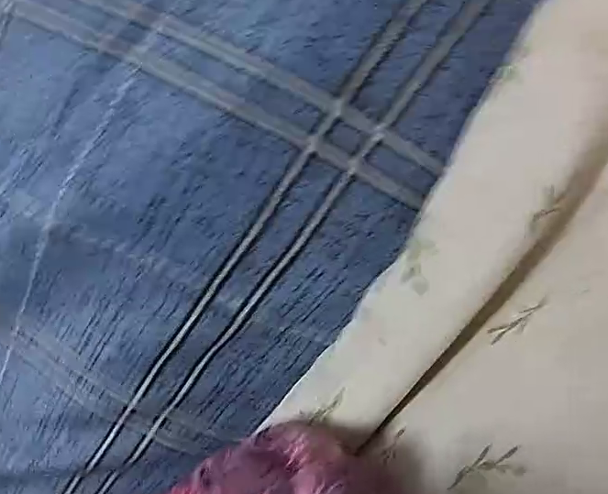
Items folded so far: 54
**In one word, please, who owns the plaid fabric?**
Unknown

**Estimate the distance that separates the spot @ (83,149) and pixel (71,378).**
About 0.108 m.

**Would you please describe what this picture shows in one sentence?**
The picture shows a blue fabric with a striped plaid pattern beside a cream fabric with small leafy sprigs, with something pinkish and textured at the bottom edge.

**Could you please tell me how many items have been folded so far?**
54 items so far.

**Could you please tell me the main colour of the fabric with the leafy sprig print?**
It is mainly cream.

